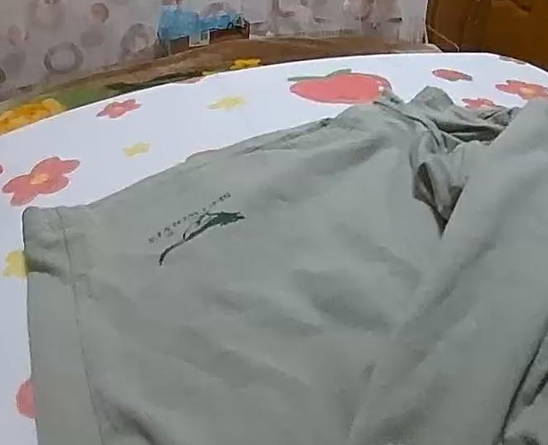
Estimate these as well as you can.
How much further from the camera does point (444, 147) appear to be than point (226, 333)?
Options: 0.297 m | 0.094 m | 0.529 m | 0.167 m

0.094 m

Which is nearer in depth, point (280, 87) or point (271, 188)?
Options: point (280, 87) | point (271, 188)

point (271, 188)

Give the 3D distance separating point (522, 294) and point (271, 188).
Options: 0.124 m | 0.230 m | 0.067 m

0.124 m

